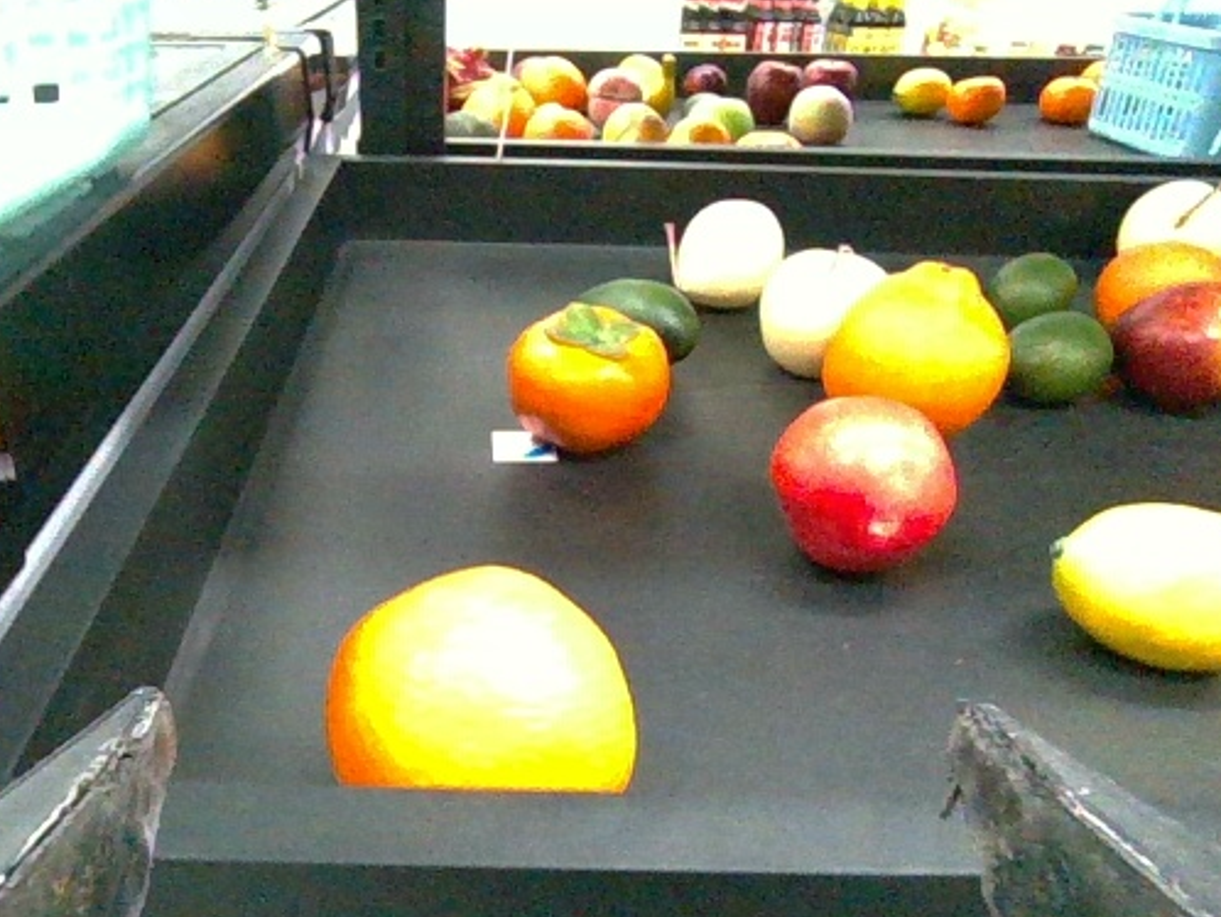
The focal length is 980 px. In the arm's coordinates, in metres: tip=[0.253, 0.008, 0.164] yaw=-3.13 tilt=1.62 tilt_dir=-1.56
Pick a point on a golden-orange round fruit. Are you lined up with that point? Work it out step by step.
Golden-orange round fruit: pixel (479, 682)
Where the gripper would land if it went straight down: below the image
Gap right in the image ≈ -0.004 m
Gap up in the image ≈ 0.146 m
Image right, in the arm's axes = (cos(yaw), sin(yaw)) = (cos(-3.13), sin(-3.13)) = (-1.000, -0.012)
Image up, in the arm's axes = (-sin(yaw), cos(yaw)) = (0.012, -1.000)
Move = gap right × image right + gap up × image up = -0.004 × (-1.000, -0.012) + 0.146 × (0.012, -1.000) = (0.006, -0.146) m
Goal = tip + move = (0.253, 0.008) + (0.006, -0.146) = (0.259, -0.138) m
Length of the move = √(0.006² + (-0.146)²) = 0.146 m
Lined up (within 0.02 m)? 0.146 ≥ 0.02, so no
